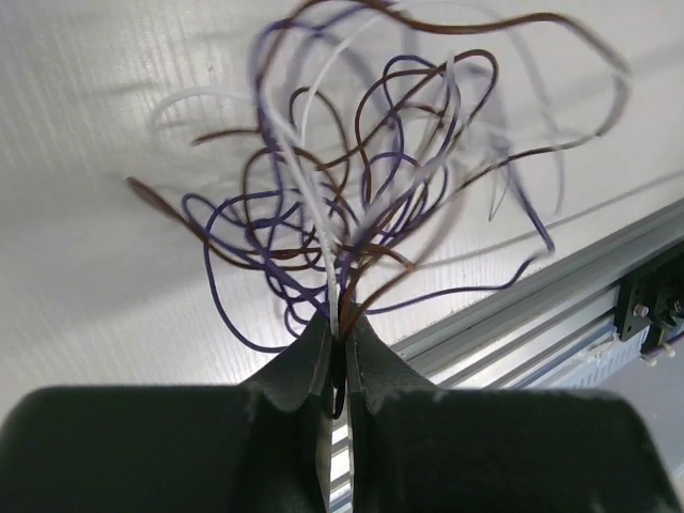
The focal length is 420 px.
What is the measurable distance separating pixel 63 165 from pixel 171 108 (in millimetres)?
40

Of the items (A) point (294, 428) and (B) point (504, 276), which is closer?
(A) point (294, 428)

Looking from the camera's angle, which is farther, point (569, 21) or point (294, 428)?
point (569, 21)

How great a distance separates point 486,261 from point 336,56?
0.157 metres

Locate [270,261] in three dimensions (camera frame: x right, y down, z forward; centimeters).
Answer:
(-2.6, -0.3, 18.4)

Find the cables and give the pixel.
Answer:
(353,214)

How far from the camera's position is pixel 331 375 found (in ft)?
0.332

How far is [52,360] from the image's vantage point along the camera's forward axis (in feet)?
0.521

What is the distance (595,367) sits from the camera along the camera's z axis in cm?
38.9

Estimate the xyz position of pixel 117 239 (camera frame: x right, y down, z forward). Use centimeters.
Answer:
(-7.8, -1.0, 15.5)

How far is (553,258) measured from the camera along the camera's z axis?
29.6cm

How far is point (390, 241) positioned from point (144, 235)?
0.116 meters

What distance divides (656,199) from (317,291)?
0.320m

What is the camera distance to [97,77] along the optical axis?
0.443 ft

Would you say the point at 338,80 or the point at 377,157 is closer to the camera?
the point at 338,80

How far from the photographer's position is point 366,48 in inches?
6.84

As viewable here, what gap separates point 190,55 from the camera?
0.145 metres

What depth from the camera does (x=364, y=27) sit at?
170 millimetres
